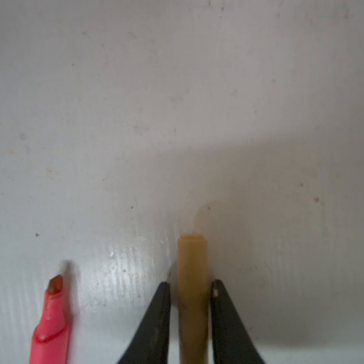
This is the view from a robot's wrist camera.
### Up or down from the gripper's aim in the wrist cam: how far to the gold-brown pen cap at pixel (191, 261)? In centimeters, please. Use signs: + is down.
-1.8

